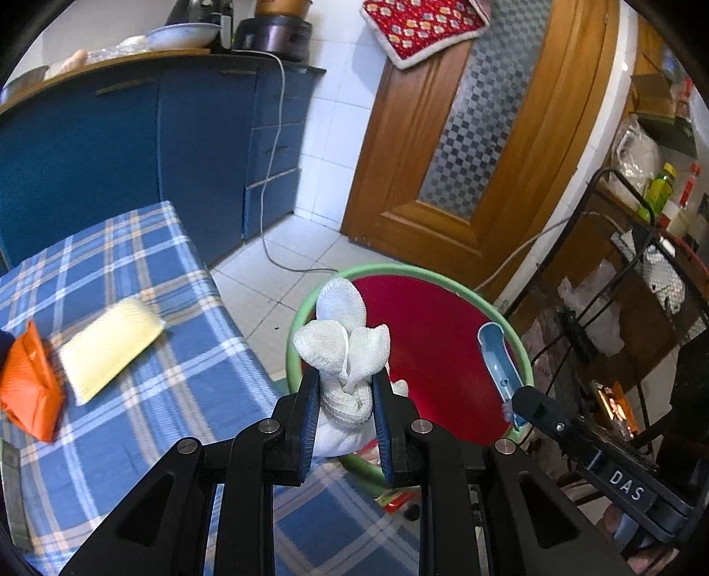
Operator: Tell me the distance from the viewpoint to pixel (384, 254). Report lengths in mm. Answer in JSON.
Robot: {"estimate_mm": 1298}
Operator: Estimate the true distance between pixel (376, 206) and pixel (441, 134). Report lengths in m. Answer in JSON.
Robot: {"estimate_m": 0.429}
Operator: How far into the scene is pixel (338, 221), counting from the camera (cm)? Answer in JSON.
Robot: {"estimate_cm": 135.1}
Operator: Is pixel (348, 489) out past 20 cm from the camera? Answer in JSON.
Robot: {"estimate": false}
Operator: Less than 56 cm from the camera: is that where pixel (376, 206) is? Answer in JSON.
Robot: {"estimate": false}
